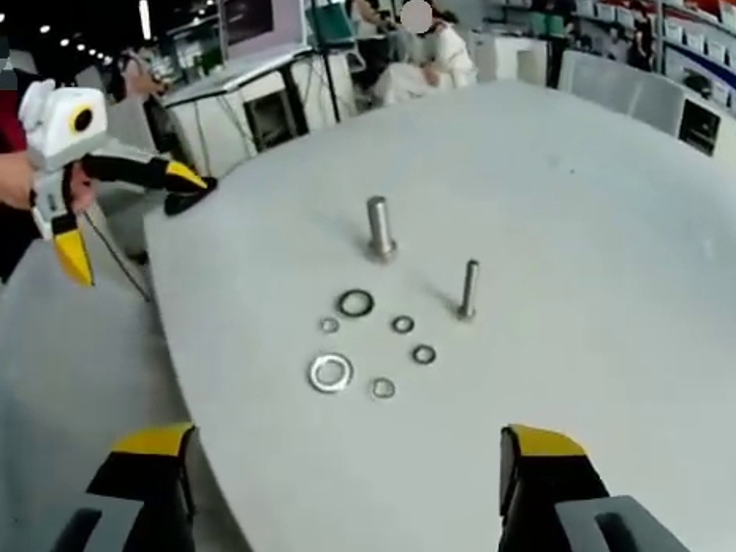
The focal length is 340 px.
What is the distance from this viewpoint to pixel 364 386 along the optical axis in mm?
240

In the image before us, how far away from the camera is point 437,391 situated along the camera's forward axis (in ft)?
0.755

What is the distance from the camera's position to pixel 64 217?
0.170m

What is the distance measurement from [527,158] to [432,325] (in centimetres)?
36.7

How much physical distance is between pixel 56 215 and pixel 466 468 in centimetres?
34.1

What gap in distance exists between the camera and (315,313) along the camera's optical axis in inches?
11.78

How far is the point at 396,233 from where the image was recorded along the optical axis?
0.369 m

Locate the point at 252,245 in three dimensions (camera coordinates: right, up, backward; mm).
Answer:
(-139, 37, -390)

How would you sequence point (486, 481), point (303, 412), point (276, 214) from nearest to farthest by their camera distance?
point (486, 481) → point (303, 412) → point (276, 214)

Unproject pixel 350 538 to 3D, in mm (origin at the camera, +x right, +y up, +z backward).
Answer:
(-6, -160, -160)

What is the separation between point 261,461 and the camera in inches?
7.98

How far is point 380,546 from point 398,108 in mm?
806

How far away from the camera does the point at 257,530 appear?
0.540 feet

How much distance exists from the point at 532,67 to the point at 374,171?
10.991ft

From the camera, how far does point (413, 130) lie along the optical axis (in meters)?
0.599

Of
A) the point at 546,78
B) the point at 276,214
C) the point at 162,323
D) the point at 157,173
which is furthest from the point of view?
the point at 546,78

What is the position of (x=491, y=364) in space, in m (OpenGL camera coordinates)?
(0.095, -0.067, -0.239)

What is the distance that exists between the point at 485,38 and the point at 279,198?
314.4 cm

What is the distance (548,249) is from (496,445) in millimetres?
218

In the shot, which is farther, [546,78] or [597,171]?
[546,78]

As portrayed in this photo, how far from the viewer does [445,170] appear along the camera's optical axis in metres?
0.466

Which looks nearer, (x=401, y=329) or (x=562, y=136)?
(x=401, y=329)

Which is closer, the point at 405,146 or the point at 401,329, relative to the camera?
the point at 401,329
